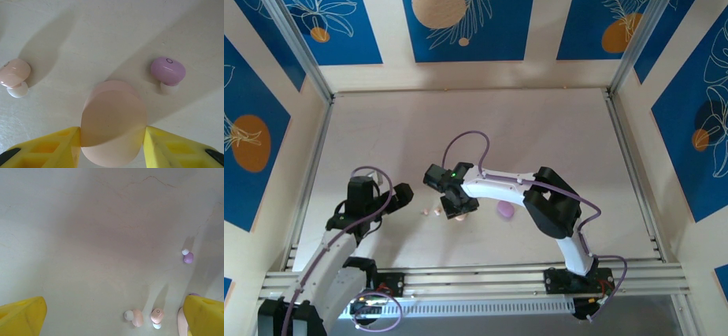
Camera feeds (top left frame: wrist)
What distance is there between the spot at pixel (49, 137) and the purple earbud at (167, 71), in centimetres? About 7.7 cm, straight-line.
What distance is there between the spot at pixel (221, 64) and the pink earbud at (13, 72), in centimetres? About 13.7 cm, straight-line.
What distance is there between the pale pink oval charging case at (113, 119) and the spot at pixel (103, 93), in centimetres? About 1.6 cm, straight-line.
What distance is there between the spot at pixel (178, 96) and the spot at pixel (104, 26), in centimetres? About 7.3 cm, straight-line.
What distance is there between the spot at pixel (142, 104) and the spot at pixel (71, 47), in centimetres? About 5.8 cm, straight-line.
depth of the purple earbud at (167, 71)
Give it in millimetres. 84 mm, roughly.
